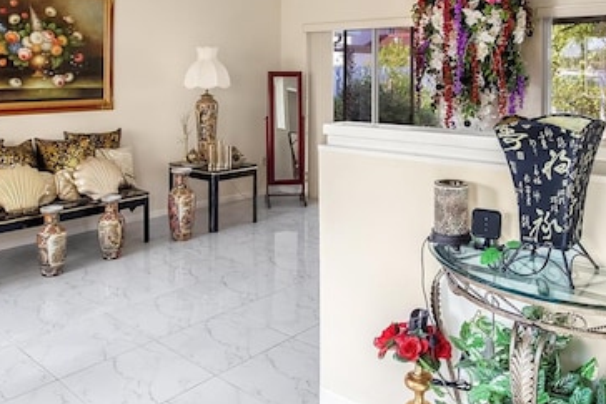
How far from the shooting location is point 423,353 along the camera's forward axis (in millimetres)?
2075

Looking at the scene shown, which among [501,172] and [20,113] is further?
[20,113]

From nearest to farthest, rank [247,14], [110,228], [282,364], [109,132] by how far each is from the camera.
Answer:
[282,364] < [110,228] < [109,132] < [247,14]

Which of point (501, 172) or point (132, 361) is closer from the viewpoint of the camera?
point (501, 172)

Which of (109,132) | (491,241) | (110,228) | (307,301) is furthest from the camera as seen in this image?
(109,132)

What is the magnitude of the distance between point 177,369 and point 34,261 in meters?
2.48

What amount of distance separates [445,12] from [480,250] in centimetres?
384

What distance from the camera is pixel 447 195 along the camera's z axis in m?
1.98

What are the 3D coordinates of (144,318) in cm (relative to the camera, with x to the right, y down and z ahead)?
(-99, 72, 387)

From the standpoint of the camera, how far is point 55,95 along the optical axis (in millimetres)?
5558

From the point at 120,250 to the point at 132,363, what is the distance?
2022mm

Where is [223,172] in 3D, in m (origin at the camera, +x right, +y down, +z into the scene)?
(-0.79, -0.31, 6.09)

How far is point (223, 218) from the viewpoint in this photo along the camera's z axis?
658 cm

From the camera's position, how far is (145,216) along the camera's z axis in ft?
18.2

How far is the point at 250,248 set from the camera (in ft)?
17.8

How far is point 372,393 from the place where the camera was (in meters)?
2.54

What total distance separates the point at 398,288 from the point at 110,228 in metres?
3.29

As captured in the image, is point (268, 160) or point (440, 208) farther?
point (268, 160)

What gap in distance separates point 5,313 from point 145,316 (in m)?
0.91

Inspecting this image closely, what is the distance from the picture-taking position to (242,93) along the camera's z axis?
7210mm

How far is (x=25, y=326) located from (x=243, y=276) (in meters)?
1.52

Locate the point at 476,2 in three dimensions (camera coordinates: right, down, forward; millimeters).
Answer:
(1498, -1719, 4986)

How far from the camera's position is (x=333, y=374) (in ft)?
8.77
